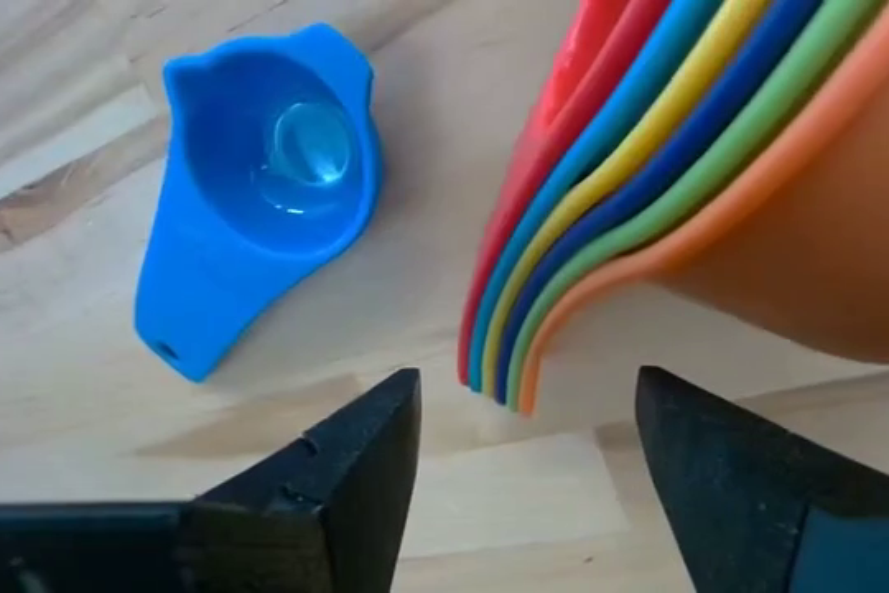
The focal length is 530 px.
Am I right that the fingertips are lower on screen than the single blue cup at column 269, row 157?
yes
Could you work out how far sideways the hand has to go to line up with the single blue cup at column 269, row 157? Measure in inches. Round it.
left by 3 inches
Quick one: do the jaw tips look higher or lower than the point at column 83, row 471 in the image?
higher
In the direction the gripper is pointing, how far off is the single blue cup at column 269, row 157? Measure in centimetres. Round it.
~5 centimetres
